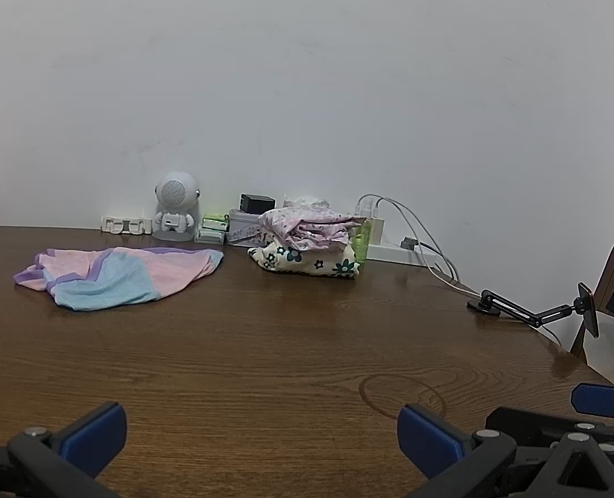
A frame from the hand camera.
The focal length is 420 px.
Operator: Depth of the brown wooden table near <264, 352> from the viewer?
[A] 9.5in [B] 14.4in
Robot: [B] 14.4in
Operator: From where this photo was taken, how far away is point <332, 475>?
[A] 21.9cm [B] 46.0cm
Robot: [A] 21.9cm
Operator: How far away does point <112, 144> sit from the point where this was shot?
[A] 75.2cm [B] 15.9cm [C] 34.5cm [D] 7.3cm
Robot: [A] 75.2cm
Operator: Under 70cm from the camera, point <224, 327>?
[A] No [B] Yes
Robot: [B] Yes
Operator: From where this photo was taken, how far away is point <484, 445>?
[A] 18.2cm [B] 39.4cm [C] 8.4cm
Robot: [C] 8.4cm
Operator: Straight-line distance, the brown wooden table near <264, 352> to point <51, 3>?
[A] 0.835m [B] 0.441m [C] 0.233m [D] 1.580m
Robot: [A] 0.835m
